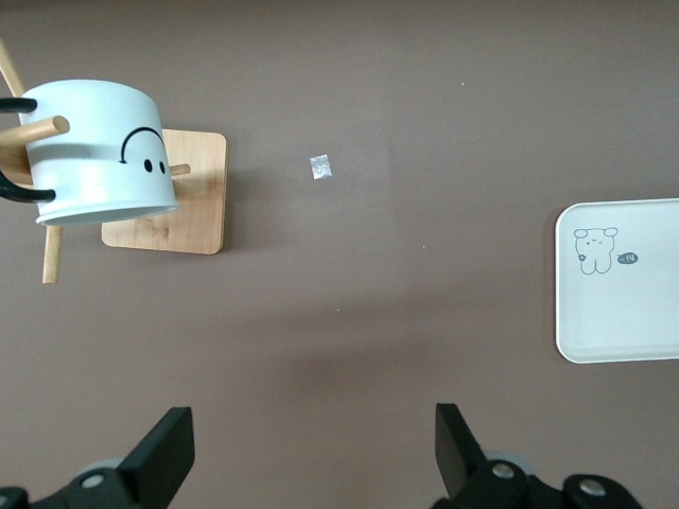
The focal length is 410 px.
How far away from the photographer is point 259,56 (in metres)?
0.540

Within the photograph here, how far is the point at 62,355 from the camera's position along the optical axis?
1.887ft

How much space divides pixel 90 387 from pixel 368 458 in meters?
0.408

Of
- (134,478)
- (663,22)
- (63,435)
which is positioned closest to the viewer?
(134,478)

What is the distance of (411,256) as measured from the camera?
0.561 metres

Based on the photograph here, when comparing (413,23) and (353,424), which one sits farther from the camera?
(353,424)

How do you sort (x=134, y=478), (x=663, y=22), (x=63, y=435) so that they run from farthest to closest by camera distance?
(x=63, y=435) > (x=663, y=22) > (x=134, y=478)

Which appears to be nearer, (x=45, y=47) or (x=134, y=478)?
(x=134, y=478)

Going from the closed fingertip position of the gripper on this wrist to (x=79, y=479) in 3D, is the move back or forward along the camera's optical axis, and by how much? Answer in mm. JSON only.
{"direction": "back", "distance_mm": 61}

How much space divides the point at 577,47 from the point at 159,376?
0.723 m

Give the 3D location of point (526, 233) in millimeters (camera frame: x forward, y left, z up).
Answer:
(558, -250, 34)

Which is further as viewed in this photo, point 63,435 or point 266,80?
point 63,435

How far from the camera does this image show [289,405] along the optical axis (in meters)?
0.578

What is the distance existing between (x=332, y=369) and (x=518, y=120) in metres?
0.422

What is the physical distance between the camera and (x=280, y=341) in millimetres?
571

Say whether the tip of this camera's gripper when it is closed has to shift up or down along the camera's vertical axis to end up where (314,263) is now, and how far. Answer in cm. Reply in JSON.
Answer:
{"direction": "up", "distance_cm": 5.6}

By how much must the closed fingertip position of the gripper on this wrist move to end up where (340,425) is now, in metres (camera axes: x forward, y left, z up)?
(0.416, -0.006, -0.174)

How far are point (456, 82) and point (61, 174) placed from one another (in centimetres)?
47.0

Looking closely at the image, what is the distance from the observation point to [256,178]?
55.4 cm

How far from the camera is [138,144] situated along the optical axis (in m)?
0.286

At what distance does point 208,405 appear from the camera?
1.901 feet

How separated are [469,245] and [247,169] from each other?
12.50 inches

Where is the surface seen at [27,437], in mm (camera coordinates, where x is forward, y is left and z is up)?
(585, 453, -256)

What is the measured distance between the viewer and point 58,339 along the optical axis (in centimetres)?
57.3

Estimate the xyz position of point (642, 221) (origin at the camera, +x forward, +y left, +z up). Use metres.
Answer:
(0.552, -0.406, 0.052)

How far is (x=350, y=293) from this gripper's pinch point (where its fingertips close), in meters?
0.402

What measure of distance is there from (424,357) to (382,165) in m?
0.270
